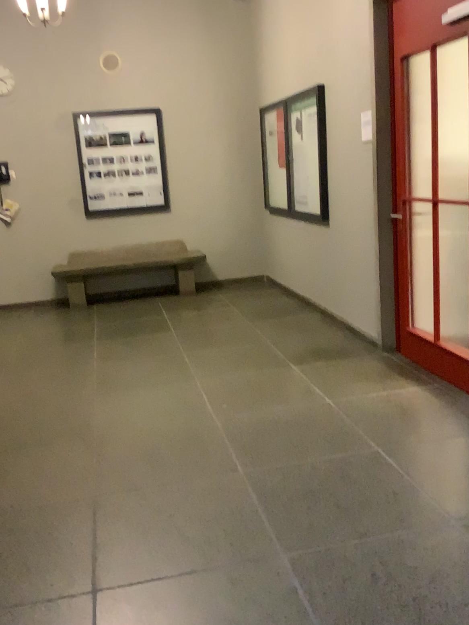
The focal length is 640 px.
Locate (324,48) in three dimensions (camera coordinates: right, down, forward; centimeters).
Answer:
(70, -206, 493)

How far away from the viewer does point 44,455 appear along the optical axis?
3.28 meters

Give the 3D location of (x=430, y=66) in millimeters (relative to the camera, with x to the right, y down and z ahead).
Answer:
(1173, -1477, 3810)

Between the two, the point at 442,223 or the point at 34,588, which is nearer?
the point at 34,588

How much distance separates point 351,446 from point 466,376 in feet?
2.93

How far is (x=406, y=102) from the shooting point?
13.9 ft

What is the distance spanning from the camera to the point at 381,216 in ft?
14.4

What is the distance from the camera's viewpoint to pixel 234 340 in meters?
5.00

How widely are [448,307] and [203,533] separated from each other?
2154 mm

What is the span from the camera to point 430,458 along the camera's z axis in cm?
296

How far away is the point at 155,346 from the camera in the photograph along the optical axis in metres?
4.99

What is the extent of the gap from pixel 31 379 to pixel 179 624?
272 centimetres

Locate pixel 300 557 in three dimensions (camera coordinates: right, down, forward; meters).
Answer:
(0.23, 0.88, 2.33)

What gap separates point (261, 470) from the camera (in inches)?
117

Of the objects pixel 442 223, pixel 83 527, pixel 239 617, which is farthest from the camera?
pixel 442 223

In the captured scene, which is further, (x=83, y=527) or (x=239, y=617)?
(x=83, y=527)

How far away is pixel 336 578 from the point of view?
2208 mm

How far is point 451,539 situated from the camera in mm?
2372

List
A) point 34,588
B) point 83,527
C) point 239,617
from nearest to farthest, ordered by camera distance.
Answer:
point 239,617, point 34,588, point 83,527

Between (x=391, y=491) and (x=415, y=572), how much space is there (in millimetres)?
523

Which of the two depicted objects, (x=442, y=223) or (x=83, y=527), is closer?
(x=83, y=527)

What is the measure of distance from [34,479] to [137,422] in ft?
2.38

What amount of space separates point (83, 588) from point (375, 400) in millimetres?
1978
